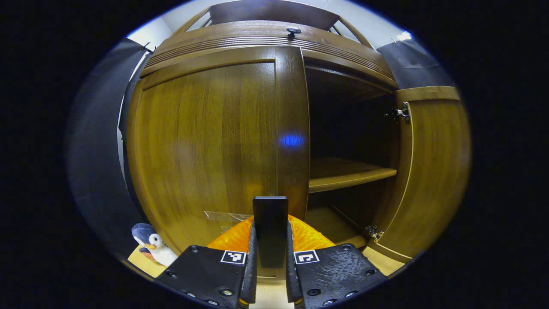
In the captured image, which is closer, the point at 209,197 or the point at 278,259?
the point at 278,259

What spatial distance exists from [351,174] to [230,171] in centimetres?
20.2

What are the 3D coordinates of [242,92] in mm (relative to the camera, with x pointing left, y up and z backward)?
(33, 77, -131)

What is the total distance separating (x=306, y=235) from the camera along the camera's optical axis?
0.293 feet

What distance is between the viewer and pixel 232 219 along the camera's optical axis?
154 millimetres

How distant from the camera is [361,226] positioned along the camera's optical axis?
32.0cm

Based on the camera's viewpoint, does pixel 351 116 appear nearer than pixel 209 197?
No

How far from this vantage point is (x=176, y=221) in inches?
5.82

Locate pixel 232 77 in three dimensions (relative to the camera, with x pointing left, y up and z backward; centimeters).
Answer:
(4.6, 10.2, -12.7)

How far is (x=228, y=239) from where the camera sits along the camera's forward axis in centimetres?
8.6

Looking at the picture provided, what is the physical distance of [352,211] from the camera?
1.271 feet

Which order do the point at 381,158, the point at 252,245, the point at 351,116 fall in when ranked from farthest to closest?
the point at 351,116 → the point at 381,158 → the point at 252,245

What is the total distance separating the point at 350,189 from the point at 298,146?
16.17 inches

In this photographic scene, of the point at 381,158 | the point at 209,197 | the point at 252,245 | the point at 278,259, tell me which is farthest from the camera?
the point at 381,158

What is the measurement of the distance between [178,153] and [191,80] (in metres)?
0.101

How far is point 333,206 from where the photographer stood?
1.728 feet

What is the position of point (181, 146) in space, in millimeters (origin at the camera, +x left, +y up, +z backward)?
(107, 12, -135)

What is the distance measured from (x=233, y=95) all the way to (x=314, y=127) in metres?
0.384

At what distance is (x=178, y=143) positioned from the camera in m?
0.133

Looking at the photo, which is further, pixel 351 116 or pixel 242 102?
pixel 351 116

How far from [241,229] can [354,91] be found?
0.343m

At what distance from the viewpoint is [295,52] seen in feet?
0.382
